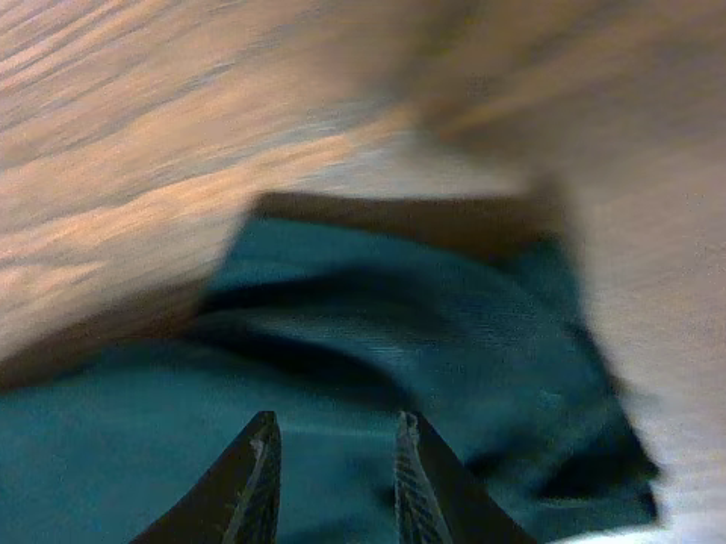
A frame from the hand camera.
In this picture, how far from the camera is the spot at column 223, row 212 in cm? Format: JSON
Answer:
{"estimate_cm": 18.0}
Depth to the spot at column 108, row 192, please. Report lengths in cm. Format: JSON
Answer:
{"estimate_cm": 18.8}
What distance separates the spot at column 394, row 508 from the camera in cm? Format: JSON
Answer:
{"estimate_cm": 19.5}
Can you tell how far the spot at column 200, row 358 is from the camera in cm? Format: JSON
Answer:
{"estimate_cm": 18.7}
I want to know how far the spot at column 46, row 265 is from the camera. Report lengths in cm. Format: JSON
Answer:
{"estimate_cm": 20.1}
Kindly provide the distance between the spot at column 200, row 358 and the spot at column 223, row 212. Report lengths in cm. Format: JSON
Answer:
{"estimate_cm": 5.7}
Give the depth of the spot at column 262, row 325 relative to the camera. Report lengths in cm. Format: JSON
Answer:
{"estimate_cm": 18.3}
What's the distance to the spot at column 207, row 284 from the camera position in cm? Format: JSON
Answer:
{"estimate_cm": 18.9}
